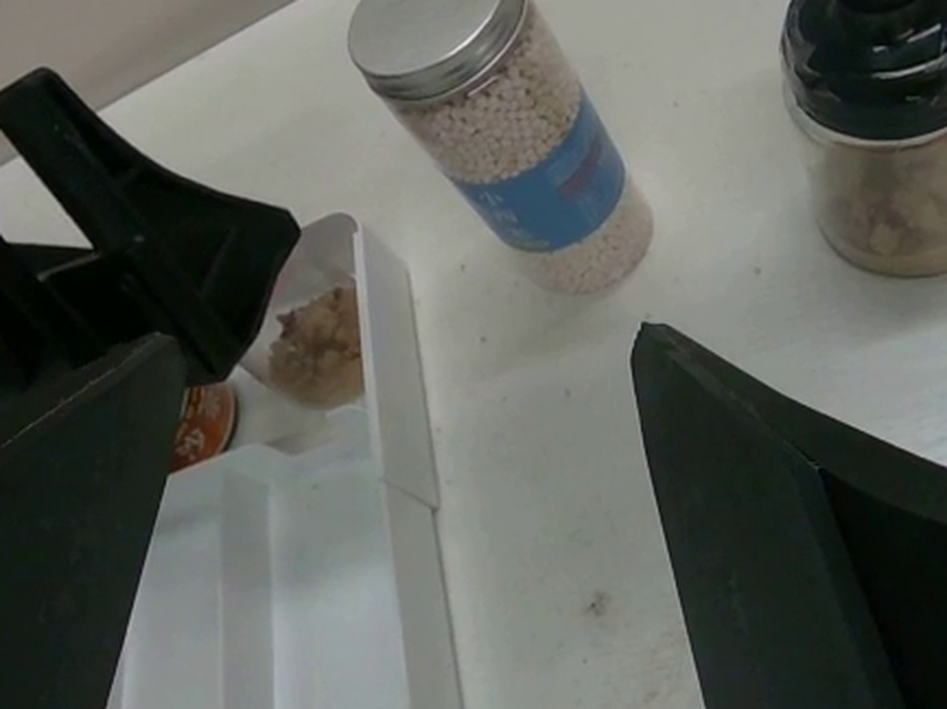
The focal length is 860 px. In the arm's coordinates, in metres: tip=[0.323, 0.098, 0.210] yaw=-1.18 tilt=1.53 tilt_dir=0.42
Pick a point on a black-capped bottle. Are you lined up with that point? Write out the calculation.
Black-capped bottle: at (902, 110)
Spot straight below the gripper: (709, 600)
Gap right in the image: about 0.098 m
Gap up in the image: about 0.091 m
Image right, in the arm's axes = (cos(yaw), sin(yaw)) = (cos(-1.18), sin(-1.18)) = (0.381, -0.925)
Image up, in the arm's axes = (-sin(yaw), cos(yaw)) = (0.925, 0.381)
Move = gap right * image right + gap up * image up = 0.098 * (0.381, -0.925) + 0.091 * (0.925, 0.381) = (0.122, -0.056) m
New position = tip + move = (0.323, 0.098) + (0.122, -0.056) = (0.445, 0.042) m
Distance to move = sqrt(0.122^2 + (-0.056)^2) = 0.134 m
Lined up (within 0.02 m)? 0.134 >= 0.02, so no
